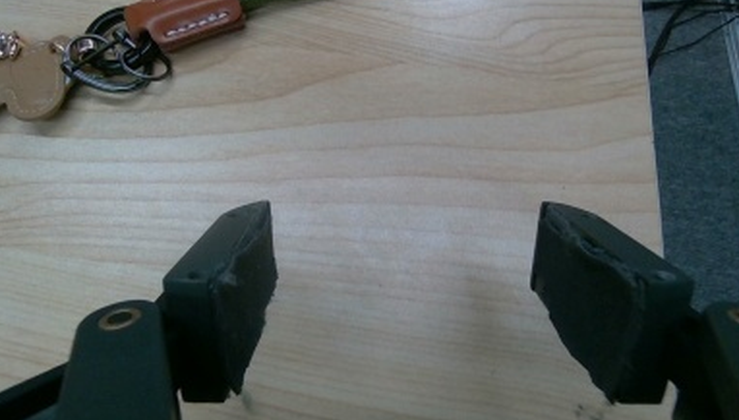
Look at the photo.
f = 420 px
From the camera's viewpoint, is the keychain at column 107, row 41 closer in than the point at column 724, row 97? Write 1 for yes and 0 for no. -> 1
